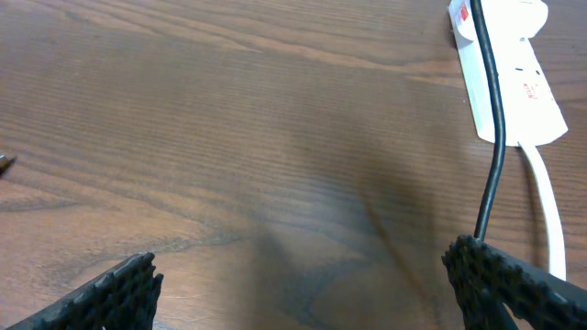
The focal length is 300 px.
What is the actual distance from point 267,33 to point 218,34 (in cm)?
4.9

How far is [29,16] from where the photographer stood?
11.34 inches

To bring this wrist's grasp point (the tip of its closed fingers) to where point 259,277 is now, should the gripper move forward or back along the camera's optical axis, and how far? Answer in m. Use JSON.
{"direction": "forward", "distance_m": 0.083}

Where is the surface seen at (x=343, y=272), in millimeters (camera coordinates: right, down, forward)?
(32, 67, 183)

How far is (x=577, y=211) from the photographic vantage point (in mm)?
215

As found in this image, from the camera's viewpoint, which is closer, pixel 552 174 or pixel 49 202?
pixel 49 202

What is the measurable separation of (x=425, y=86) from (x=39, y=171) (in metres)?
0.317

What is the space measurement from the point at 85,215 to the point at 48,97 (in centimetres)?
11.8

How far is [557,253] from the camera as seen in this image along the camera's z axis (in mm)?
183

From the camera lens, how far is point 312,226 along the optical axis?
0.646ft

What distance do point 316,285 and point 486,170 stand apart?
0.532 ft

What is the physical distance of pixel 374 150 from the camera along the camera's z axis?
233 mm

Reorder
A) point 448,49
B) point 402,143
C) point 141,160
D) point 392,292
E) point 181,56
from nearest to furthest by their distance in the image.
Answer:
1. point 392,292
2. point 141,160
3. point 402,143
4. point 181,56
5. point 448,49

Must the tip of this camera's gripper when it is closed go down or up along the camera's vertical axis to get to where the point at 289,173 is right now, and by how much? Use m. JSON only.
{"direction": "up", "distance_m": 0.027}

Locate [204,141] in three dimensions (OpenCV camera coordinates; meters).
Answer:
(-0.065, -0.017, 0.226)

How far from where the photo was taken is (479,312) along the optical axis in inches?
2.94

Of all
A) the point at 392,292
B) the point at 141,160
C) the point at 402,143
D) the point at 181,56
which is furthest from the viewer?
the point at 181,56

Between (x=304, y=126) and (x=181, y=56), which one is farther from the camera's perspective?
(x=181, y=56)

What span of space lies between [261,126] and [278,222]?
0.082 meters

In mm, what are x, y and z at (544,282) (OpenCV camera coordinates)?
(52, 25, 61)

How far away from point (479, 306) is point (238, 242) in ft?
0.460

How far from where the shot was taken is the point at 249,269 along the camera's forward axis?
17.9 cm

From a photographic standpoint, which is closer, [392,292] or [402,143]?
[392,292]

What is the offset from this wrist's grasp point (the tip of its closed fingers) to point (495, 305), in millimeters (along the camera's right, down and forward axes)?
(47, -2, -27)

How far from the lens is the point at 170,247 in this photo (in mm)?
183

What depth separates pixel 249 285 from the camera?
0.573 ft

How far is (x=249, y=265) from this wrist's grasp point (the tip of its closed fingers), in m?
0.094
